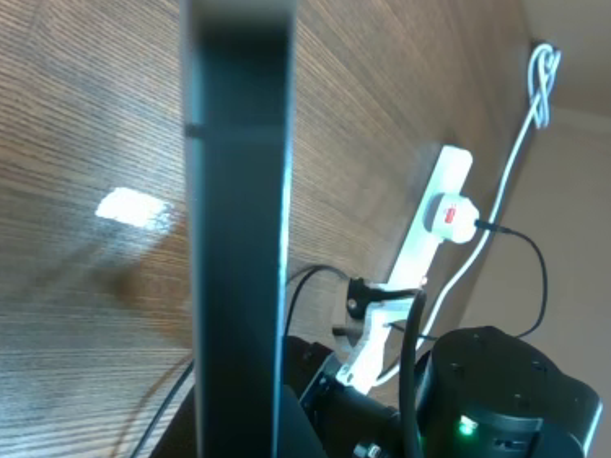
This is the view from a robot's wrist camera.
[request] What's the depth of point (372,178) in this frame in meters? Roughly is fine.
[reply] About 0.51 meters from the camera.
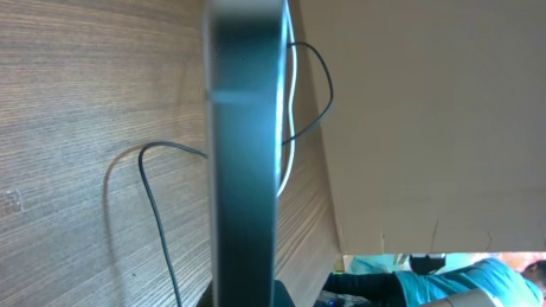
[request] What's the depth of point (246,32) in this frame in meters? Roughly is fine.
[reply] About 0.05 meters from the camera.
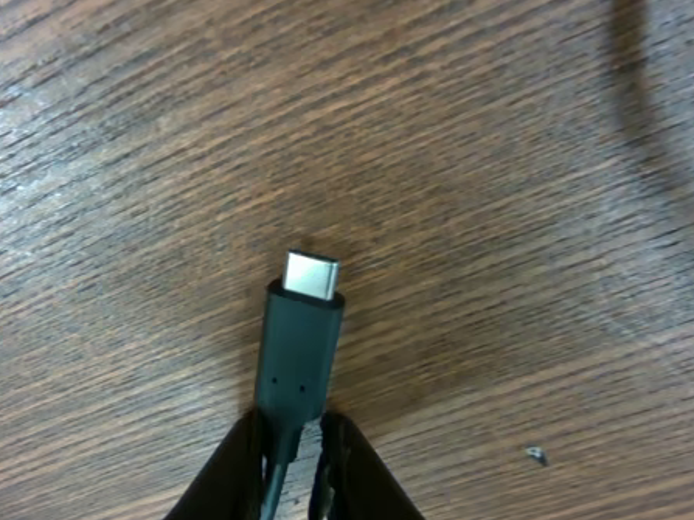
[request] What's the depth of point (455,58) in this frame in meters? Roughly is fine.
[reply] About 0.07 meters from the camera.
